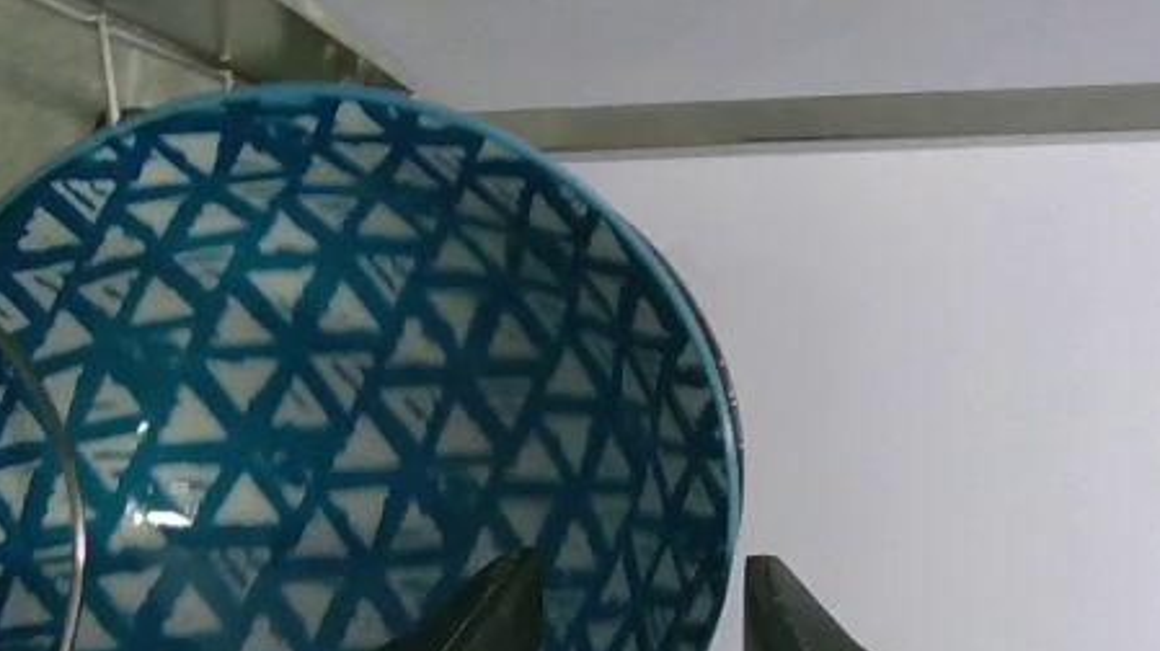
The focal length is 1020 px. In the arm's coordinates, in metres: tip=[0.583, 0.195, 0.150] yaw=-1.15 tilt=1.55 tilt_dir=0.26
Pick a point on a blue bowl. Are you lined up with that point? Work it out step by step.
Blue bowl: at (357, 355)
Spot straight below the gripper: (81, 599)
Error right in the picture ≈ 0.005 m
Error up in the picture ≈ 0.047 m
Picture right, in the arm's axes = (cos(yaw), sin(yaw)) = (cos(-1.15), sin(-1.15)) = (0.408, -0.913)
Picture up, in the arm's axes = (-sin(yaw), cos(yaw)) = (0.913, 0.408)
Move = error right × picture right + error up × picture up = 0.005 × (0.408, -0.913) + 0.047 × (0.913, 0.408) = (0.045, 0.015) m
Target = tip + move = (0.583, 0.195) + (0.045, 0.015) = (0.628, 0.210) m
Distance to move = √(0.045² + 0.015²) = 0.047 m
Lined up (within 0.02 m)? 0.047 ≥ 0.02, so no
